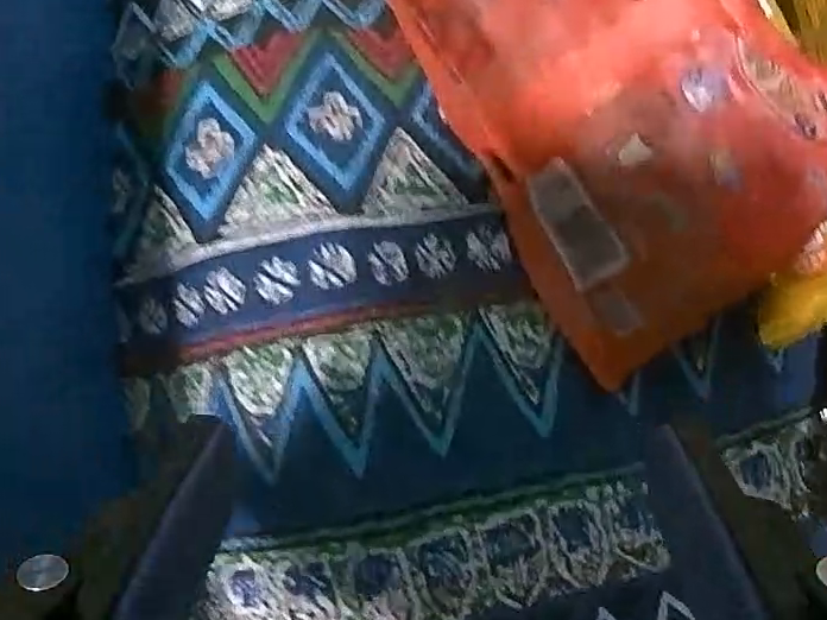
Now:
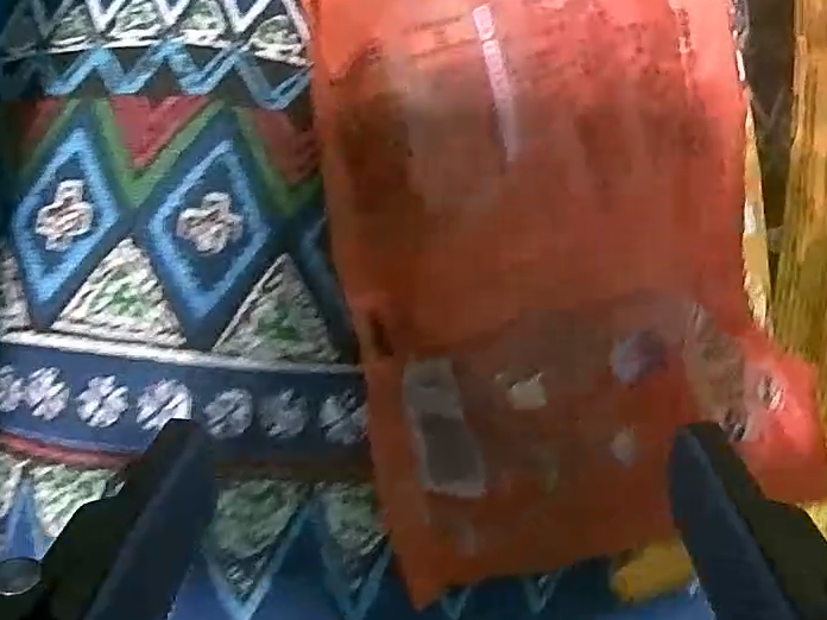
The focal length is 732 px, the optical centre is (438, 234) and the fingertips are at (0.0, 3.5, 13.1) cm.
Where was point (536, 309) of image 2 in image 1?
[615, 84]
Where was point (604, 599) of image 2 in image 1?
[759, 365]
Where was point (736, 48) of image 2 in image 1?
out of view
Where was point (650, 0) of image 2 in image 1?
out of view
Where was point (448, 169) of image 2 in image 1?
[511, 13]
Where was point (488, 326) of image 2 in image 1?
[582, 111]
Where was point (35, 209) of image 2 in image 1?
[182, 153]
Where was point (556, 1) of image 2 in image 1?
out of view
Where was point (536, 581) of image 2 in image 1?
[693, 360]
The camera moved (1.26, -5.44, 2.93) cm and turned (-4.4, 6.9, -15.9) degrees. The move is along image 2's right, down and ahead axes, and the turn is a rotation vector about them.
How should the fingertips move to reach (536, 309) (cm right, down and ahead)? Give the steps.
Match in image 1: (615, 84)
Lens distortion: small
Corrected for the turn = (615, 84) rotated by (4.4, -6.9, 15.9) degrees = (568, 72)
Shift in y = 72 - 309 = -237 px
Pixels from centre = 72 - 234 = -162 px
Depth = (focal length * move down - pixels from centre * move ahead) / shift = (732 * (-5.44) - (-162) * 2.93) / (-237) = (-3982.08 - (-474.66)) / (-237) = -3507.42 / (-237) = 14.8 cm
Right of the camera = (x - centre x) * depth / focal length = (536 - 438) * 14.8 / 732 = 2.0 cm
Down from the camera = (y - centre y) * depth / focal length = (309 - 234) * 14.8 / 732 = 1.5 cm
From the fingertips = (right, down, depth) - fingertips = (2.0, 1.5, 14.8) - (0.0, 3.5, 13.1) = (2.0, -2.0, 1.7) cm
Between the fingers? no
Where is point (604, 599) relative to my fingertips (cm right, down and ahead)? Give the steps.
Match in image 1: (759, 365)
Lens distortion: too large to triangulate
Depth by eye ≈ 17.8 cm
Right of the camera ≈ 4.5 cm
Down from the camera ≈ 9.9 cm
From the fingertips = (right, down, depth) - fingertips = (4.5, 9.9, 17.8) - (0.0, 3.5, 13.1) = (4.5, 6.4, 4.7) cm
Between the fingers? no
